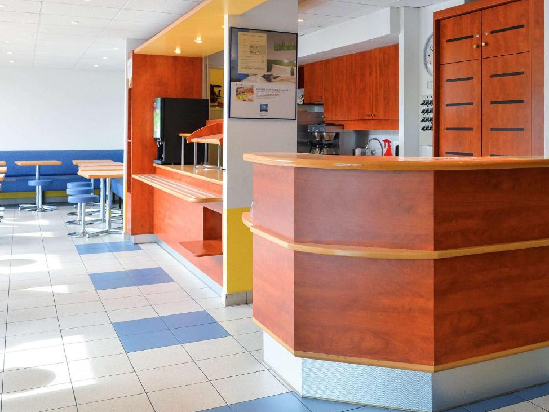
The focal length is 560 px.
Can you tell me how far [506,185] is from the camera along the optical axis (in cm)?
281

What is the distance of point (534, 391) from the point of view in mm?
3100

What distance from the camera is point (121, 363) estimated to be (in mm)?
3515

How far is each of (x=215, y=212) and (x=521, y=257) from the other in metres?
3.31

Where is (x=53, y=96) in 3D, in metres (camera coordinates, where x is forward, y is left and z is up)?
(11.79, 4.62, 2.30)

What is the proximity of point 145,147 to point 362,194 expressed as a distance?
17.1 ft

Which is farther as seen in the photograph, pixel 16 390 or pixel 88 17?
pixel 88 17

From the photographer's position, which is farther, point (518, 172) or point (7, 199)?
point (7, 199)

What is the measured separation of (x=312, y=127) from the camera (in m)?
8.04

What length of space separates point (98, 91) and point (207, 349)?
31.8ft

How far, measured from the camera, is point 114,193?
10.8 m

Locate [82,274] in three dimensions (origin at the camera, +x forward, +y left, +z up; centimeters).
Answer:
(582, 199, -71)

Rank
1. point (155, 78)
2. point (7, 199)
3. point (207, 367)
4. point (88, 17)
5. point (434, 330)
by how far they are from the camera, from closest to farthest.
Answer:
point (434, 330) → point (207, 367) → point (88, 17) → point (155, 78) → point (7, 199)

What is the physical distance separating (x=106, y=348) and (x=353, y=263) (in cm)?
193

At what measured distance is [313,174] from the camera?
9.27 ft

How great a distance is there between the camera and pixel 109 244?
743cm

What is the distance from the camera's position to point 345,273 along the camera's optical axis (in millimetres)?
2804

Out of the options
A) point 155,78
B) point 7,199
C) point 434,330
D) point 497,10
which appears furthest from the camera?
point 7,199

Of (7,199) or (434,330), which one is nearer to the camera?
(434,330)

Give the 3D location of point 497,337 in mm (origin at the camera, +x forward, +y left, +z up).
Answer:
(2898, -1154, -681)

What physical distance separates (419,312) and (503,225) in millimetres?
620

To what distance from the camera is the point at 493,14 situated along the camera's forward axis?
14.9 feet

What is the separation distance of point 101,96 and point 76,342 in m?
9.29
